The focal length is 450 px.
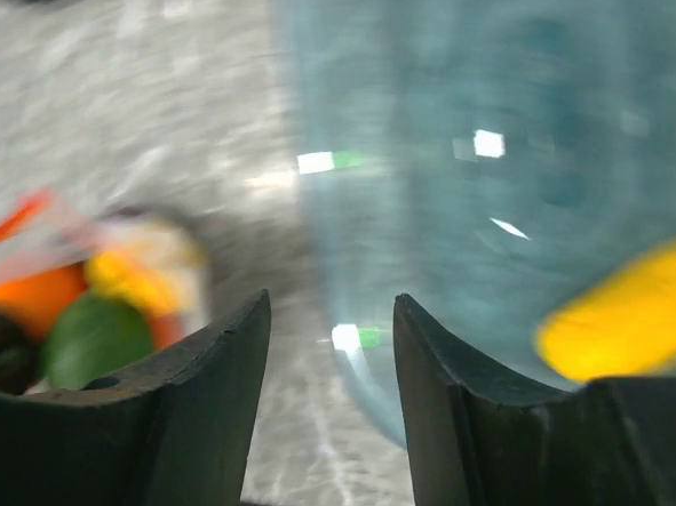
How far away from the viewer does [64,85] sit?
413 mm

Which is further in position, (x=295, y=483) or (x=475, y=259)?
(x=295, y=483)

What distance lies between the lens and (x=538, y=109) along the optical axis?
0.26 metres

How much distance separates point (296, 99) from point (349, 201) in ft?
0.27

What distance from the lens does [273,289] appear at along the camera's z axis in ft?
1.16

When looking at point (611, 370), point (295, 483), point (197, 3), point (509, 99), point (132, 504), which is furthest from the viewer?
point (295, 483)

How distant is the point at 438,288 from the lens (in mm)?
300

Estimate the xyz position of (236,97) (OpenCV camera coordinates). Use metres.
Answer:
(-0.078, -0.119, 0.343)

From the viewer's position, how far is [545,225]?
0.883ft

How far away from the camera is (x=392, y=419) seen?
32.7 centimetres

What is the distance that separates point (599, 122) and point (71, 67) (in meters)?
0.43

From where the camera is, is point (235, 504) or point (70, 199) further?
point (70, 199)

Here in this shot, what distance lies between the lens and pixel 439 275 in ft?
0.98

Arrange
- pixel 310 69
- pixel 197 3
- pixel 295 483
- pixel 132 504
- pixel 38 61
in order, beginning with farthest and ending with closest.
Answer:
pixel 38 61 > pixel 295 483 > pixel 197 3 > pixel 310 69 > pixel 132 504

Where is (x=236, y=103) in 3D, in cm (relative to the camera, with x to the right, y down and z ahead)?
(-7.8, -11.5, 34.3)

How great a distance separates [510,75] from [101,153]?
348 millimetres

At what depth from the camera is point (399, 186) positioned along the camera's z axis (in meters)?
0.30

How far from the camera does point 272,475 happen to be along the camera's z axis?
378 millimetres

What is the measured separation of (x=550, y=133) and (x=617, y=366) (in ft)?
0.44

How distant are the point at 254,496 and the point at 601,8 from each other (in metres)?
0.43

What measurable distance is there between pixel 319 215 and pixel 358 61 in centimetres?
10.9

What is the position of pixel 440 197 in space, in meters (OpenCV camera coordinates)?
(0.067, -0.037, 0.292)
